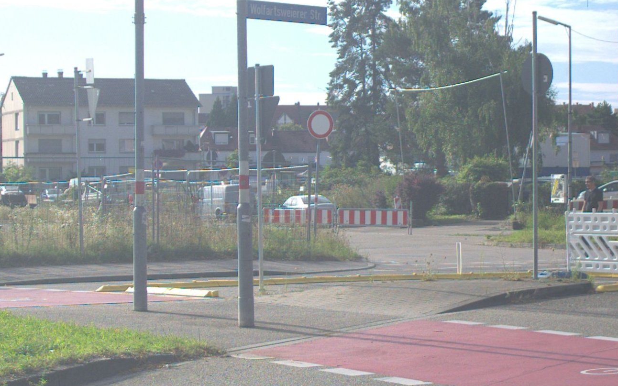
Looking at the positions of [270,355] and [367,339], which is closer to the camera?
[270,355]

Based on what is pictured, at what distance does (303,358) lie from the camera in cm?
1450

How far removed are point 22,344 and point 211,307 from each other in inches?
249

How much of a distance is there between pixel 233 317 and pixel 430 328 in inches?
97.1

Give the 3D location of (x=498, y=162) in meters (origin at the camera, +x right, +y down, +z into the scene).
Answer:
(8.55, -1.36, 74.27)

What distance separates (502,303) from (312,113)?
14369 millimetres

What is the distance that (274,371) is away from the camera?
13505 mm

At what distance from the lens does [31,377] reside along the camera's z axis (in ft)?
38.6

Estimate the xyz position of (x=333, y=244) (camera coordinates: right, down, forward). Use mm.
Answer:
(483, 1037, 33126)

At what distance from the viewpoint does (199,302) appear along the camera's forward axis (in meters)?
21.0

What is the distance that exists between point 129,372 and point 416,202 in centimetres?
5629

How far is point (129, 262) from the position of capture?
98.2 feet

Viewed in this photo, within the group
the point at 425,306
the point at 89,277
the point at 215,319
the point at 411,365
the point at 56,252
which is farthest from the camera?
the point at 56,252

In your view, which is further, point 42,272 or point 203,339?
point 42,272

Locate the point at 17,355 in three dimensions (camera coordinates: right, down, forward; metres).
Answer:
(-2.29, 1.26, 12.78)

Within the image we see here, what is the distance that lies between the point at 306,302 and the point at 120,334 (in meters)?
5.72

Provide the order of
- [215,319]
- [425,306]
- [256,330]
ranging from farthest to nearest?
[425,306] → [215,319] → [256,330]

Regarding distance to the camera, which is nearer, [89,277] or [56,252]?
[89,277]

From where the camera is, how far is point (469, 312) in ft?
64.5

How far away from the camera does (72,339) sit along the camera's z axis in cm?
1506

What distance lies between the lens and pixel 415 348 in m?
15.3

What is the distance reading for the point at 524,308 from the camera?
790 inches

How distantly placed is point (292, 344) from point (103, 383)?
3618 millimetres
